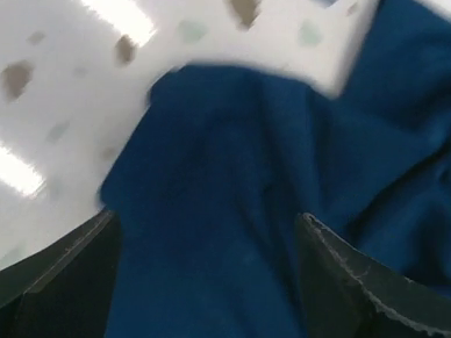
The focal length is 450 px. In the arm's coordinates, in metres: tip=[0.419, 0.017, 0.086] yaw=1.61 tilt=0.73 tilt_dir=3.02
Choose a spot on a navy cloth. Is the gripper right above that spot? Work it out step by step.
Navy cloth: at (410, 163)
Where the gripper would land: (190, 180)
Error right in the image ≈ 0.113 m
Error up in the image ≈ 0.008 m
Image right, in the arm's axes = (cos(yaw), sin(yaw)) = (cos(1.61), sin(1.61)) = (-0.039, 0.999)
Image up, in the arm's axes = (-sin(yaw), cos(yaw)) = (-0.999, -0.039)
Move = error right · image right + error up · image up = 0.113 · (-0.039, 0.999) + 0.008 · (-0.999, -0.039) = (-0.012, 0.113) m
Target = tip + move = (0.419, 0.017) + (-0.012, 0.113) = (0.407, 0.130) m
Distance to move = √((-0.012)² + 0.113²) = 0.114 m
Lined up (within 0.02 m)? 0.114 ≥ 0.02, so no
